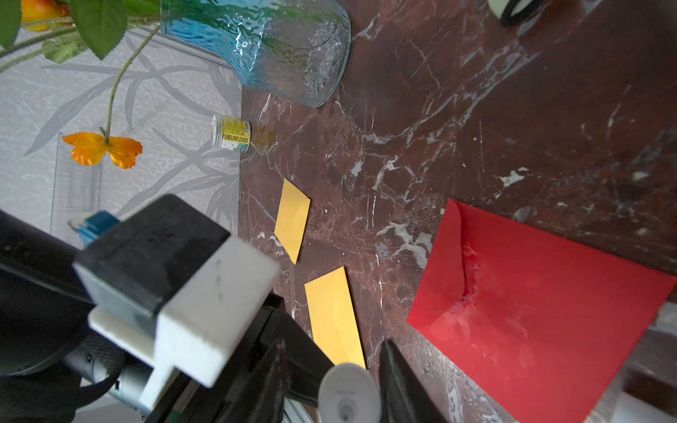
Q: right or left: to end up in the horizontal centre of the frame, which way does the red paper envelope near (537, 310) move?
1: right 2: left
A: 2
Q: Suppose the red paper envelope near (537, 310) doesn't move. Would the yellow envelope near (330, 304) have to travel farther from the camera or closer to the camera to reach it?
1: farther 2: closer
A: 2
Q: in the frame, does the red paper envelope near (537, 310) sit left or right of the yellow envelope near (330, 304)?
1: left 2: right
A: 2
